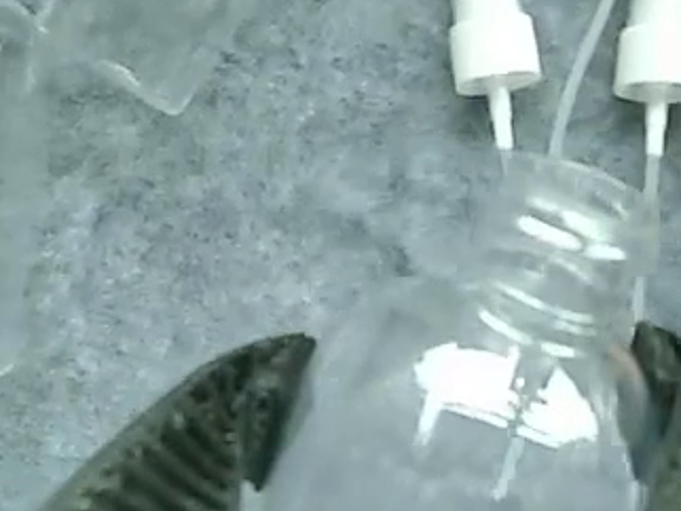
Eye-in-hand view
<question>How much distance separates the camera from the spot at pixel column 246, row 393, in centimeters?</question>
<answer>11.1 centimeters</answer>
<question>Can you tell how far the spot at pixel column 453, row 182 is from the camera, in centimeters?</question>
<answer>26.0 centimeters</answer>
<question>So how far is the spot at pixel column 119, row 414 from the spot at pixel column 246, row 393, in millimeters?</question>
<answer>162 millimeters</answer>
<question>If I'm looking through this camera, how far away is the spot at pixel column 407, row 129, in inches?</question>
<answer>10.3 inches</answer>
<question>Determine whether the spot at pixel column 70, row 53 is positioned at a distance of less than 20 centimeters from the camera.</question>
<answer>No</answer>
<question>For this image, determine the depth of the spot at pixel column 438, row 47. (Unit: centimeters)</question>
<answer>26.2 centimeters</answer>
